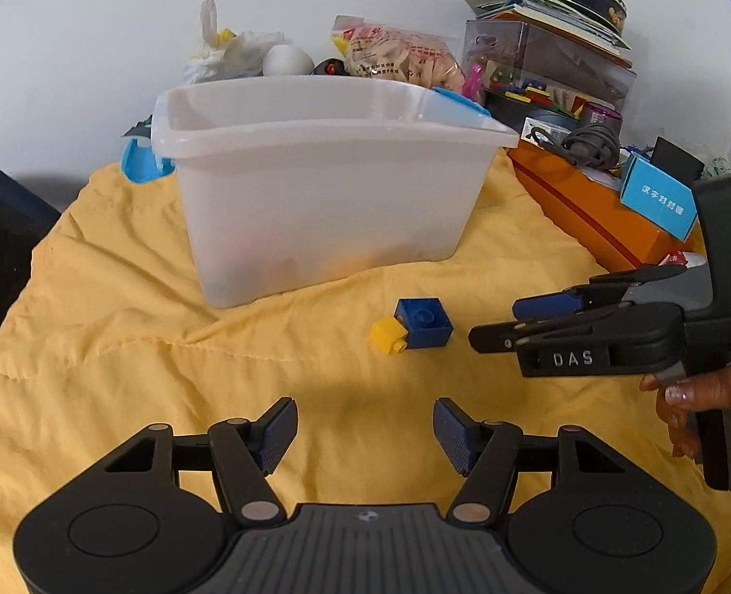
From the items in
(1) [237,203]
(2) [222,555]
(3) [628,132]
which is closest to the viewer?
(2) [222,555]

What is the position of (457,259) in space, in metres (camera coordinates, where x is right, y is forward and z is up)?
(0.087, 0.328, 0.036)

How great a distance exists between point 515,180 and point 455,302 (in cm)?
28.6

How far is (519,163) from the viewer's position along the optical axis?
49.5 cm

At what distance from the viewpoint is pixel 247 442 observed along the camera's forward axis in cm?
9.4

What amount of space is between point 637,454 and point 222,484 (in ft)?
0.83

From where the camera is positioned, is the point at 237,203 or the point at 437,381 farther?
the point at 437,381

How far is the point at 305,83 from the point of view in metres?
0.29

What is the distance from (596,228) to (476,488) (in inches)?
16.54

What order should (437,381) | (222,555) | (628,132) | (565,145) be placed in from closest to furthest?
(222,555) → (437,381) → (565,145) → (628,132)

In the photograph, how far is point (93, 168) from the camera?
597 mm

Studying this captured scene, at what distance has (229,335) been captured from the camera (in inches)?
8.36

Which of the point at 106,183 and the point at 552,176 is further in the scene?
the point at 552,176

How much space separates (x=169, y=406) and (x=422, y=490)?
142 millimetres

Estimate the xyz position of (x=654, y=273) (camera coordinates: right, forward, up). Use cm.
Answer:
(18.1, 17.0, 1.9)

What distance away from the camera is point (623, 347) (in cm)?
12.0

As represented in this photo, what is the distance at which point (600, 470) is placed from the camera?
0.07 metres

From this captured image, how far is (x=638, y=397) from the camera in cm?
21.3

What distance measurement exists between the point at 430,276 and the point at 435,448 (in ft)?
0.48

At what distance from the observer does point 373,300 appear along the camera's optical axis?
0.26 metres

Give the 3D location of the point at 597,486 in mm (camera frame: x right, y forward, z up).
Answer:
(51, 57, -40)

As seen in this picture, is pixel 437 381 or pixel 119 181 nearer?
pixel 437 381

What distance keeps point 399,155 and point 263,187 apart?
3.44 inches
